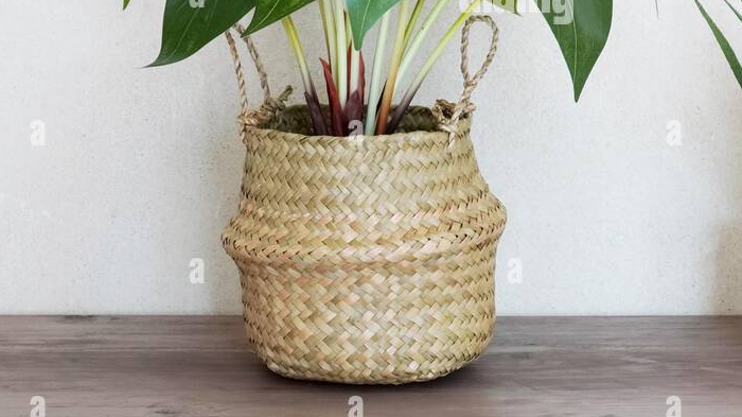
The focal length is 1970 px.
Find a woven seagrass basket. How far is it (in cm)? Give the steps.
Position in the image: (364, 249)
Opposite edges: (245, 139), (479, 354)
Apparent size = √((479 - 245)² + (354 - 139)²) = 318 px
Physical size ≈ 21.3 cm
Distance = focal length · physical size / apparent size = 1970 · 21.3 / 318 = 132.0 cm
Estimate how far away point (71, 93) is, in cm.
154.1
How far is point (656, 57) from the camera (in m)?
1.542
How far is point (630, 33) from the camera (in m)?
1.540
